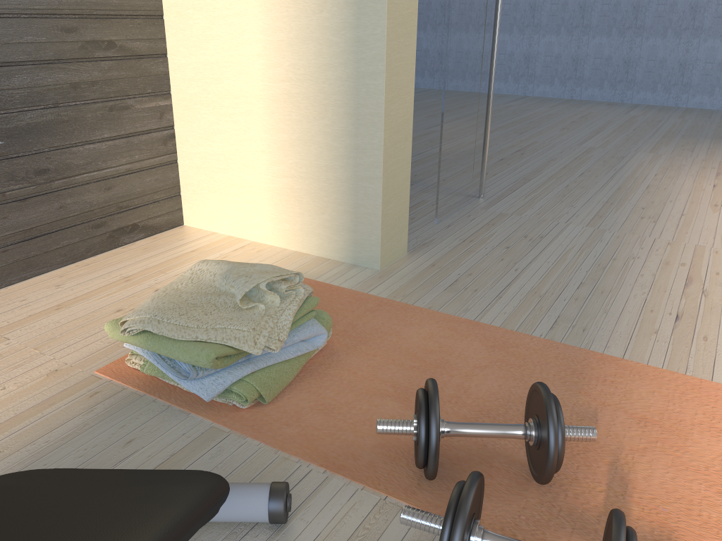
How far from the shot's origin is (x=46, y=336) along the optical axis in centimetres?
160

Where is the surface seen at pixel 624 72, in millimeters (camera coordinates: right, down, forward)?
(2617, -1965, 6214)

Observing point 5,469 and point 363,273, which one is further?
point 363,273

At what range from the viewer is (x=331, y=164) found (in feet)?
6.59

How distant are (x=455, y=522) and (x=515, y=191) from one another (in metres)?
2.36

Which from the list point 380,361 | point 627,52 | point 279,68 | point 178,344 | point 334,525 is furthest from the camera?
point 627,52

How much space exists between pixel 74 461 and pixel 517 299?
124cm

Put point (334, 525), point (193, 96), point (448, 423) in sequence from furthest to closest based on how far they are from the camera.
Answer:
point (193, 96)
point (448, 423)
point (334, 525)

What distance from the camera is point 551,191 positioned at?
302cm

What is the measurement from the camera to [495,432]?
1.09 m

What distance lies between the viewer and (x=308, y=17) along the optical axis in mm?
1883

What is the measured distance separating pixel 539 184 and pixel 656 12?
12.8ft

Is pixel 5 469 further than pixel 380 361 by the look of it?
No

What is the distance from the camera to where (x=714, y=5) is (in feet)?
18.6

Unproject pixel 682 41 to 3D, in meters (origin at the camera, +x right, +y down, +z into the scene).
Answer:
(3.03, -2.15, 5.88)

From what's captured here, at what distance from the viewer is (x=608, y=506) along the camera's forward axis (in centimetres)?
106

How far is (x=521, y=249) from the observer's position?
2254 millimetres

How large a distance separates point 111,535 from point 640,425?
106cm

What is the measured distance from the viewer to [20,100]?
180cm

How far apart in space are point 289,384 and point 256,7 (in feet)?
4.05

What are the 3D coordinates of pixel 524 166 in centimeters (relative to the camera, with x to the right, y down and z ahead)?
(92, -58, 352)

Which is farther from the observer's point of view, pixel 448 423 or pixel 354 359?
pixel 354 359

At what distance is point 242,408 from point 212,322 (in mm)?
192
